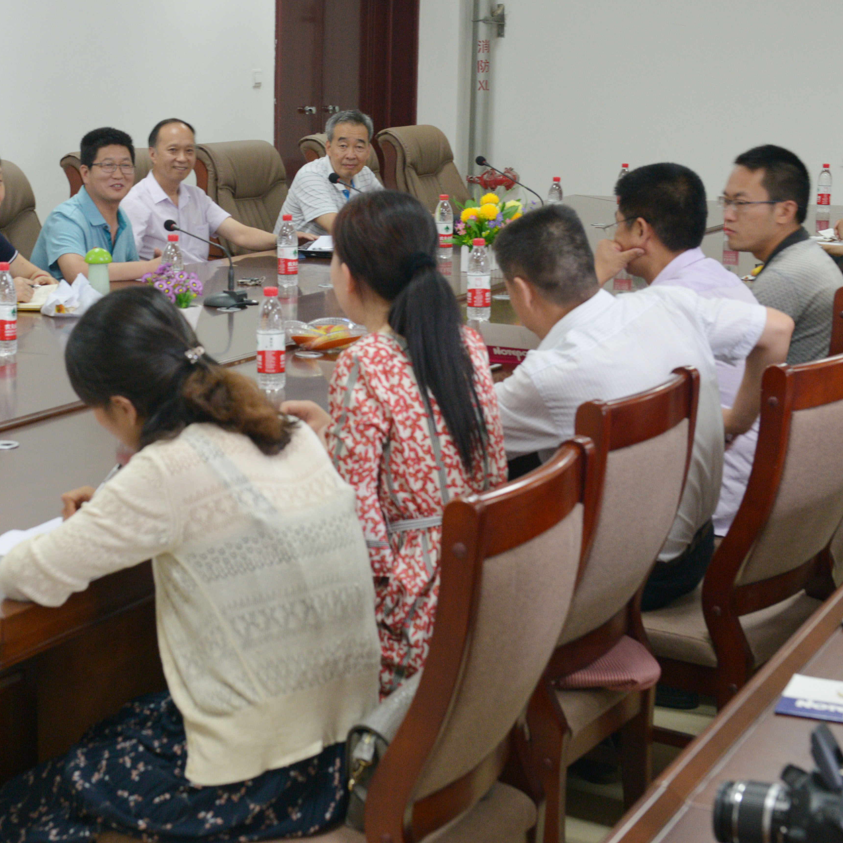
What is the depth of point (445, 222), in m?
7.64
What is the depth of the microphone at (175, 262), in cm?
614.1
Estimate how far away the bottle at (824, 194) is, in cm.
978.3
